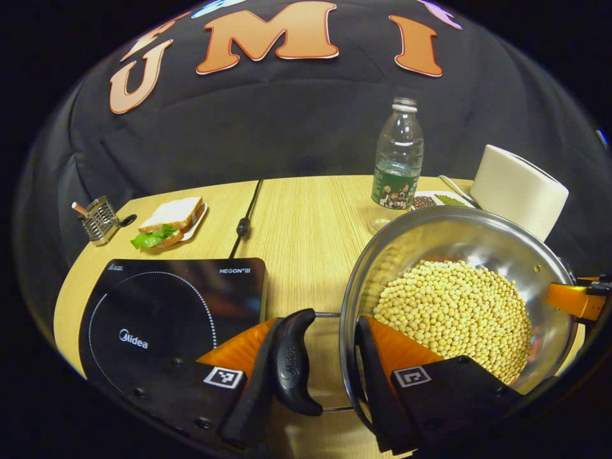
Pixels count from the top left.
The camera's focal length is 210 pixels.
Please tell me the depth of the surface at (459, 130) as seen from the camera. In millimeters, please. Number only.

405

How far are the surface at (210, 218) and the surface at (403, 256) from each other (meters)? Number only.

0.348

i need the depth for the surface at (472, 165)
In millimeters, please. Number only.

481

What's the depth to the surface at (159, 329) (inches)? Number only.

5.2

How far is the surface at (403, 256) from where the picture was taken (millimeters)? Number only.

184

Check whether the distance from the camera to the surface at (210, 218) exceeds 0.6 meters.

No.

